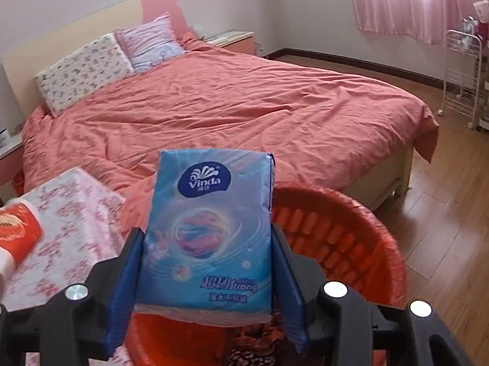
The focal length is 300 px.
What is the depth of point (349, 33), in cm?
226.5
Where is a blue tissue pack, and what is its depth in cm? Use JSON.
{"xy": [207, 243], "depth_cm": 10.4}
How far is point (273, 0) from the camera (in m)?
2.776
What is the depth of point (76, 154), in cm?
125.0
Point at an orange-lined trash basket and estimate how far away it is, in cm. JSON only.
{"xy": [177, 357], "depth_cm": 27.2}
